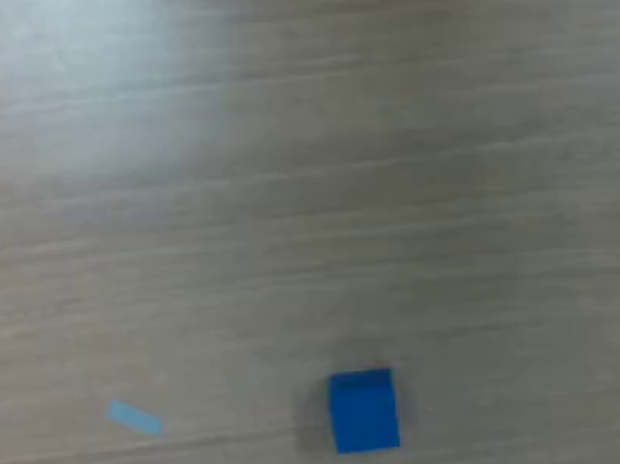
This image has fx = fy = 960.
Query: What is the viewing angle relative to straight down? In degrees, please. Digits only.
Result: 8
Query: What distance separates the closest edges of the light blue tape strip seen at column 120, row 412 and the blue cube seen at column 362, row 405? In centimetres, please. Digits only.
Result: 7.1
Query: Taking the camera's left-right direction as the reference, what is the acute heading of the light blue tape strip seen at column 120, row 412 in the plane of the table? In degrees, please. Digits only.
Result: 26
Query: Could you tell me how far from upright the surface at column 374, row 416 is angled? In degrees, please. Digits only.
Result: 88
